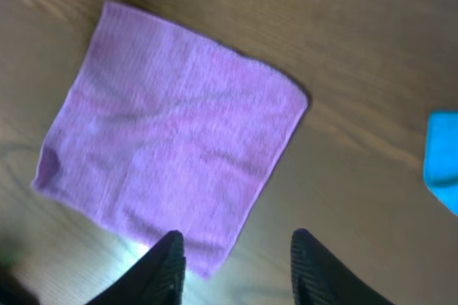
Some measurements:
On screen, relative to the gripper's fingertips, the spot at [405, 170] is higher.
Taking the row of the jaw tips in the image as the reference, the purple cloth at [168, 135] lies above it.
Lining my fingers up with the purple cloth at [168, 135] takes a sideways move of 86mm left.
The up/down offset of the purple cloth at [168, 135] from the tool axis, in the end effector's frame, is 71mm down.
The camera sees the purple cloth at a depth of 372mm.
